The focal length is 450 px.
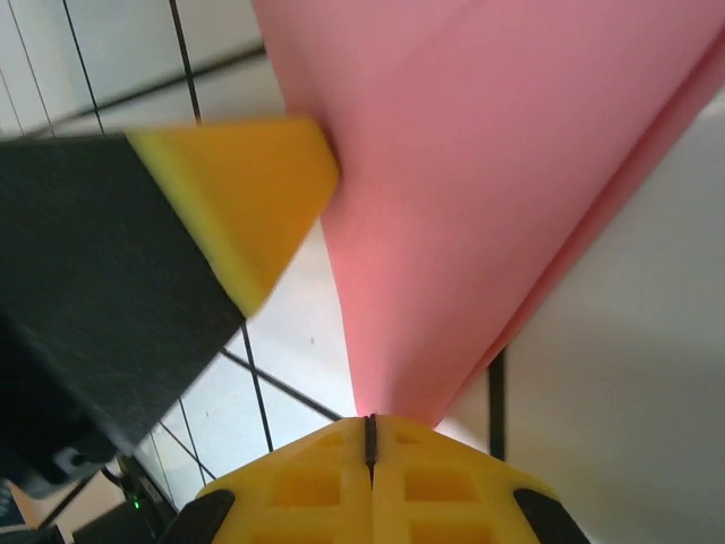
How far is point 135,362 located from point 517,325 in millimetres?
64

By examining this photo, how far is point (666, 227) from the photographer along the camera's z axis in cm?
5.7

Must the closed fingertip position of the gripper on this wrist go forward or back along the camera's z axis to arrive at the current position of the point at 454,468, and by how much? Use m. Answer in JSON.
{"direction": "back", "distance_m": 0.023}

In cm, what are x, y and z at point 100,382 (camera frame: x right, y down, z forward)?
(-4.1, 1.7, 7.0)

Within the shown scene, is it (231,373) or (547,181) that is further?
(231,373)

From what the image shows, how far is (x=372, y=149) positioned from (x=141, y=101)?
118 mm

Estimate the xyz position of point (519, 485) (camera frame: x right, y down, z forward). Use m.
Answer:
(0.022, 0.030, 0.063)

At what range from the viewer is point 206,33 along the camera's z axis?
0.118 metres

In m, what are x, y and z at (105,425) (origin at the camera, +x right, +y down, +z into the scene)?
(-0.042, 0.025, 0.073)

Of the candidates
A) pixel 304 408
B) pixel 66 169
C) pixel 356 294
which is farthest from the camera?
pixel 304 408

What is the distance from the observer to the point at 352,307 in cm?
11.0

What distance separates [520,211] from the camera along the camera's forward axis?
0.071 m

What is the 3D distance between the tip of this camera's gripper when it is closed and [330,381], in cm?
3.8

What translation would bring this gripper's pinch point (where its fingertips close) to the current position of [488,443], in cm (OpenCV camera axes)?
(2.4, 0.0, -0.1)

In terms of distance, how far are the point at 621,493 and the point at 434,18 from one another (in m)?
0.083

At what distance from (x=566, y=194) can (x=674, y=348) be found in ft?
0.085

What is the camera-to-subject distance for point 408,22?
0.074 metres

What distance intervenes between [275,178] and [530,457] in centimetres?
7.1

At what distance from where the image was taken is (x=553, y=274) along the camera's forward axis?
70 millimetres

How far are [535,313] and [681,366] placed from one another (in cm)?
2.1

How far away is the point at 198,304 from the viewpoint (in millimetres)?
75

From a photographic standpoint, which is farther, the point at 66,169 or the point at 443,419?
the point at 443,419

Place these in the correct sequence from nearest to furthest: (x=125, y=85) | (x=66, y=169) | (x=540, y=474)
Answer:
(x=66, y=169), (x=540, y=474), (x=125, y=85)

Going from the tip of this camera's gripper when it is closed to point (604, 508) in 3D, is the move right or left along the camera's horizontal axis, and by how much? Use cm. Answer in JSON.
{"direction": "right", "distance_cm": 4.0}

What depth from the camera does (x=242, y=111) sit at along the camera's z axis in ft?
0.387

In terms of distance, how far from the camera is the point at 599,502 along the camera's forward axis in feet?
0.253

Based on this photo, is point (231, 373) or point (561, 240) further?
point (231, 373)
